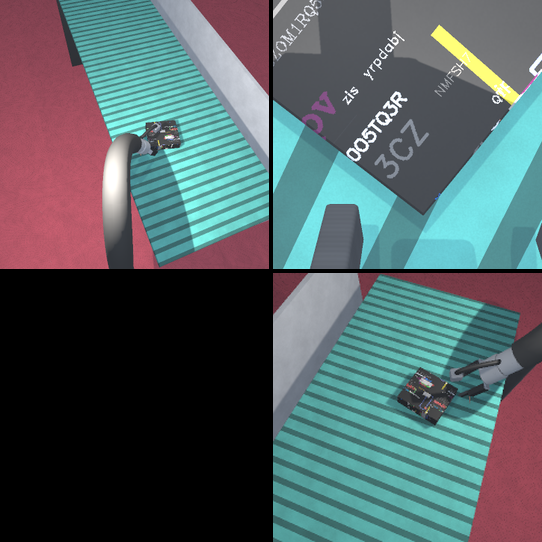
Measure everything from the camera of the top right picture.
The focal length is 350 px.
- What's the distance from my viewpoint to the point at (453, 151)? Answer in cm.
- roughly 9.7 cm
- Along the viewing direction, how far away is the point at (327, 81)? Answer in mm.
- roughly 92 mm
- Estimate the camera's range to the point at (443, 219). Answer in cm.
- roughly 14.3 cm
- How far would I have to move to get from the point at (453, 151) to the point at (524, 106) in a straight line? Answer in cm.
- roughly 5.9 cm
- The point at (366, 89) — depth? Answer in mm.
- roughly 93 mm
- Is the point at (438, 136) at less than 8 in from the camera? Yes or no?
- yes
